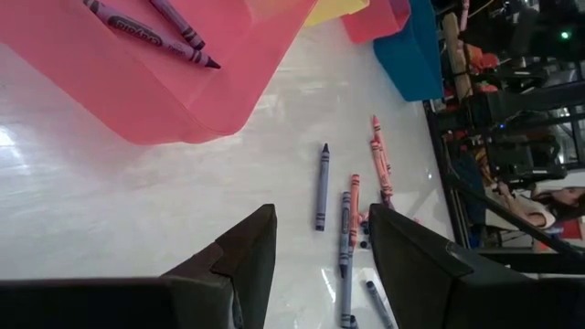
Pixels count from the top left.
How do I get the pink tray at (163, 100) to the location of the purple crayon at (112, 17)? Answer in camera directions: left/right, up/down, forward/back.
0.044 metres to the left, then 0.052 metres up, then 0.039 metres forward.
Horizontal position check: is the dark blue crayon at (324, 176) right or left of the pink tray at (163, 100) in the image?
Right.
Taking the pink tray at (163, 100) as the starting point, is the dark blue crayon at (324, 176) up or down in the frame?
Down.
